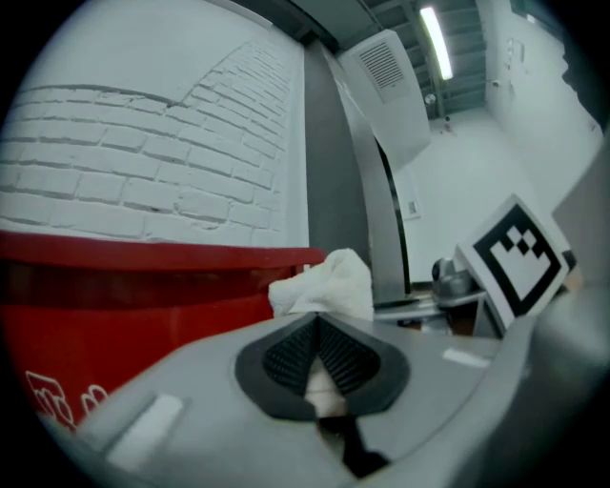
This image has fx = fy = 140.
- Any idea how far point (305,325) is from point (425,213) in centimetres? Round it. Return JSON.
- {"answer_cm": 260}
- How much more distant from the viewpoint is point (382,151) than point (425,213) in centimetres? Round it. Return JSON.
- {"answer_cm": 43}
- Is point (305,325) less than 5 centimetres away from where the picture was taken? Return JSON.
- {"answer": false}
- So which is further, point (318,117) or point (426,252)? Return JSON.
- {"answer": "point (426,252)"}
